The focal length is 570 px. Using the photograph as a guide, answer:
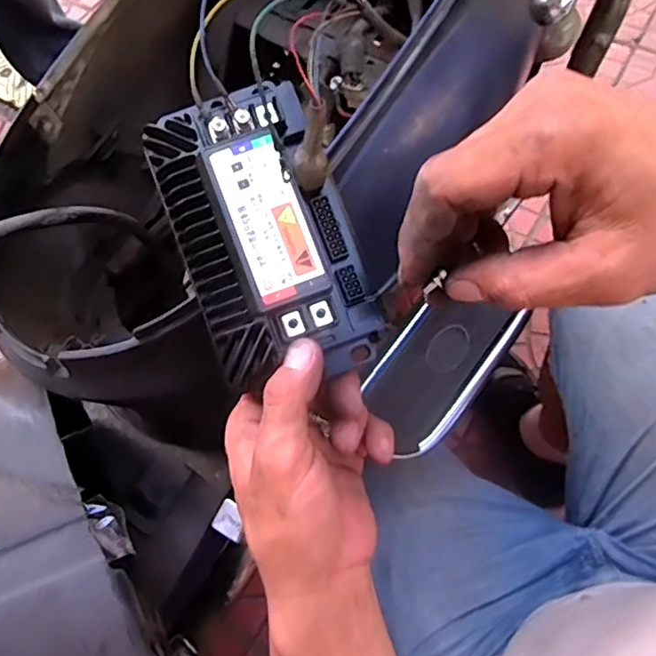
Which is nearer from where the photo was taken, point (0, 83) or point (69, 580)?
point (69, 580)

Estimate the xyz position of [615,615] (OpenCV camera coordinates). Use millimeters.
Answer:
(209, 212, 425)

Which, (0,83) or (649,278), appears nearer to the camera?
(649,278)

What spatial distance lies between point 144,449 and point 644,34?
147.9 centimetres

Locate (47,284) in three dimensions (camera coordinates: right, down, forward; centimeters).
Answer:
(-25.2, -3.9, 49.0)

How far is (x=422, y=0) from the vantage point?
0.457 m

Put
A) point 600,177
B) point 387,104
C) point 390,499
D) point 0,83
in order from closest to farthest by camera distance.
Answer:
point 600,177
point 387,104
point 390,499
point 0,83

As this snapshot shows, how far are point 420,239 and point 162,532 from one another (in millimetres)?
401

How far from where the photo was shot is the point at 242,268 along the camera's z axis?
0.295 m

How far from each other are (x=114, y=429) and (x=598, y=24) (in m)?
0.555

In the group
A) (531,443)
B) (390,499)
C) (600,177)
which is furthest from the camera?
(531,443)

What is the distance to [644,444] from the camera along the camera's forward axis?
482mm

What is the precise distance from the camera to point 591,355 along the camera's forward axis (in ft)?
1.602

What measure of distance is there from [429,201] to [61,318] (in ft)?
1.293

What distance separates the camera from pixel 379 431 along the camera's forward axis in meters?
0.339

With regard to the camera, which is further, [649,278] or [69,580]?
[69,580]

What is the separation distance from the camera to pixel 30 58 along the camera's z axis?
972 mm

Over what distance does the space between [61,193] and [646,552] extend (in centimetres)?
59.4

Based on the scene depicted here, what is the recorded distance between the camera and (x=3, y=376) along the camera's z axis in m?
0.403

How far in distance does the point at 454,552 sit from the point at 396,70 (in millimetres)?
447

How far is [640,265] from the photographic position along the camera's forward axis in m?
0.217

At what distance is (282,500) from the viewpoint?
0.272m

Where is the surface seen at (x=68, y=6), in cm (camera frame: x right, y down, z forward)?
(-68.3, -83.8, 146.0)
